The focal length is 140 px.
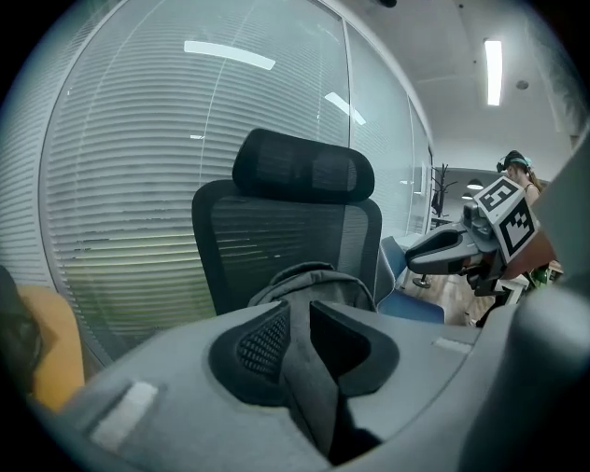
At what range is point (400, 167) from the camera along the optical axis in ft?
2.887

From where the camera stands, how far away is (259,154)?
0.259 meters

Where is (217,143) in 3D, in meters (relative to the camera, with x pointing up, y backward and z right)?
(0.241, -0.300, -0.200)

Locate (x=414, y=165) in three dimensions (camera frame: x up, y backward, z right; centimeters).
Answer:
(70.6, -106.9, 118.9)

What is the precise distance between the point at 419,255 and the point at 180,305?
22.59 inches

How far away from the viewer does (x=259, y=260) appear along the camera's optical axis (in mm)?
357

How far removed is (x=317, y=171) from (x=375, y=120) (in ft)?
2.292

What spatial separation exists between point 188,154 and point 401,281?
2387mm

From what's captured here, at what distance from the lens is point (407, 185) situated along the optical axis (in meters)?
1.015

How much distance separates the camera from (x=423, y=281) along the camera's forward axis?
62.57 inches

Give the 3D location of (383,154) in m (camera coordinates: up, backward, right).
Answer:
(0.496, -0.700, 0.533)

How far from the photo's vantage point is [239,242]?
32.3cm

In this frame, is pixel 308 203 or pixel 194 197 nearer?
pixel 194 197

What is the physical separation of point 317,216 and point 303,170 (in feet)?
0.446

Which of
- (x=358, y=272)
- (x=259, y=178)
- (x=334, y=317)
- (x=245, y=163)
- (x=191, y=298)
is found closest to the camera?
(x=334, y=317)

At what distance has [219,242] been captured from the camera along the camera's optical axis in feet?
0.970

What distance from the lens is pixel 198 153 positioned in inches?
11.10

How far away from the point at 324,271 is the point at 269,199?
0.210 meters

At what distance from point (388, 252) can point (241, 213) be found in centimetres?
76.7

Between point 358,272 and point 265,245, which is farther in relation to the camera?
point 358,272

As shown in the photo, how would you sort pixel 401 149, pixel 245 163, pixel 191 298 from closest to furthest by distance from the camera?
pixel 245 163, pixel 191 298, pixel 401 149

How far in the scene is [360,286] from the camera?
0.285 metres

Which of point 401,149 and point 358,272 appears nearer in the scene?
point 358,272
